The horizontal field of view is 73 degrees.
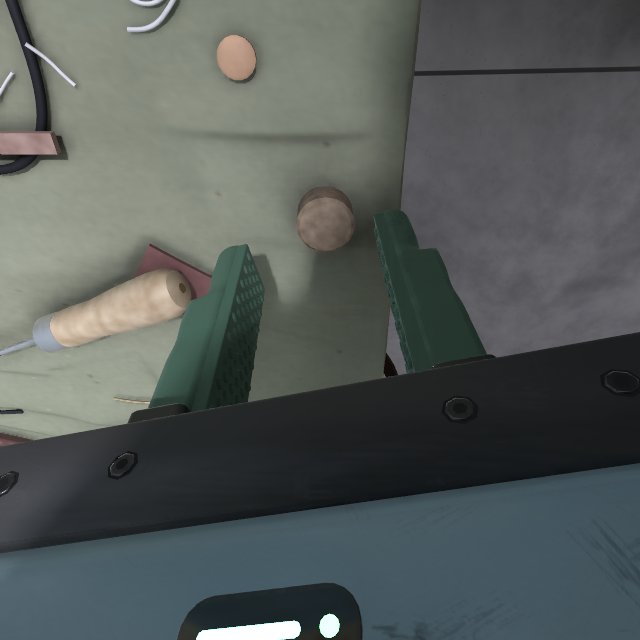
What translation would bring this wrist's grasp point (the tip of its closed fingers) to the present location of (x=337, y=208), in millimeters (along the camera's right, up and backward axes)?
(8, 19, -13)

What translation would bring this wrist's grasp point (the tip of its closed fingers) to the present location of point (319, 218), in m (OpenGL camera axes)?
(0.001, 0.016, -0.016)

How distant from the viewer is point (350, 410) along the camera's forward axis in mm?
64

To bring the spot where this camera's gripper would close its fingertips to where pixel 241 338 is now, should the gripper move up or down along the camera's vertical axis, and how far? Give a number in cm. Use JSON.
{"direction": "down", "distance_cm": 2.8}

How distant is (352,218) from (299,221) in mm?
21

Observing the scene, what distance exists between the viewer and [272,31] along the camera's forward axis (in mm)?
143

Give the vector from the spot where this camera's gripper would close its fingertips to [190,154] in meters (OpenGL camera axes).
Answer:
(-0.048, 0.040, -0.015)

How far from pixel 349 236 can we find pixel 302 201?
0.023 m

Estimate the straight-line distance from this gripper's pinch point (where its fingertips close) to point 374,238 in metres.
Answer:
0.045

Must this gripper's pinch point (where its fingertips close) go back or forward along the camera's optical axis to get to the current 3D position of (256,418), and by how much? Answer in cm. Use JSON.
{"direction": "back", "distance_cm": 8.4}

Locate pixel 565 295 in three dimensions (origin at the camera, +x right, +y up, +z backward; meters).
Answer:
(0.612, 0.061, -1.081)

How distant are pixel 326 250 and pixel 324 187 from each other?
0.025 meters

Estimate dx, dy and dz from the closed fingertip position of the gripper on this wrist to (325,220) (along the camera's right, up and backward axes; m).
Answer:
(0.003, 0.015, -0.016)

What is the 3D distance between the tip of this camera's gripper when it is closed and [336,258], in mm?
42

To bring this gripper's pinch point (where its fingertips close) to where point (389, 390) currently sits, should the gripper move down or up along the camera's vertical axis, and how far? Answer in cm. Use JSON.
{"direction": "down", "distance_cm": 3.4}

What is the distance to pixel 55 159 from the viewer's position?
0.167m

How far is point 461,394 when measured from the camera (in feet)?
0.200

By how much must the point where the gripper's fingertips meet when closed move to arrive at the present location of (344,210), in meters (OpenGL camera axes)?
(0.011, 0.019, -0.014)

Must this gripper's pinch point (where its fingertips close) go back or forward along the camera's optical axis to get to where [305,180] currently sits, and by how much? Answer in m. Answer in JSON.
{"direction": "forward", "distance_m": 0.022}

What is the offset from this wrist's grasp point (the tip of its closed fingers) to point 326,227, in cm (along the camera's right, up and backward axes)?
(0.4, 1.3, -1.8)
